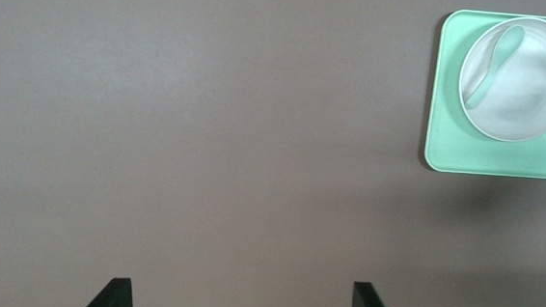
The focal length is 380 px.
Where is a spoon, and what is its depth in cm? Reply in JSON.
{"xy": [512, 36], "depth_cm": 58.9}
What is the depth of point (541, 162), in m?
0.647
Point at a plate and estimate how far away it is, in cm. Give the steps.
Position in the image: (528, 98)
Edge pixels: (515, 18), (515, 140)
Size in the image = 140 − 18 = 122 px
Actual size ≈ 19.3 cm
Distance from the camera = focal length × actual size / size in the image = 380 × 19.3 / 122 = 60.1 cm
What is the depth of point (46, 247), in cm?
65.3
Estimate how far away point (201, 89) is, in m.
0.617
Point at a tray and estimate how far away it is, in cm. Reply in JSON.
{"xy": [457, 147], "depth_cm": 63.9}
